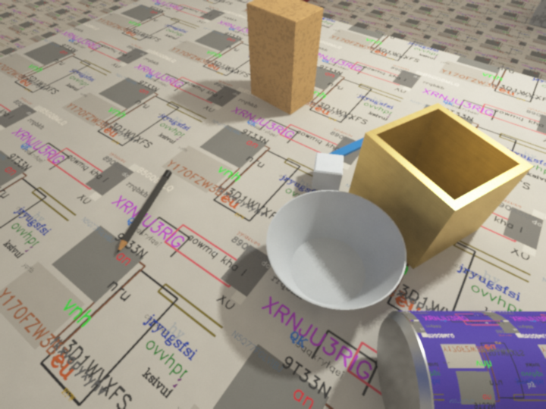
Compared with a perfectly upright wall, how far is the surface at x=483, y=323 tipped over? 55 deg
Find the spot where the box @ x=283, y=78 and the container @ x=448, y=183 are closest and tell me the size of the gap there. 14.1 cm
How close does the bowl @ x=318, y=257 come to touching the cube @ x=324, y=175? 4.2 cm
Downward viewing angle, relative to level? 51 deg
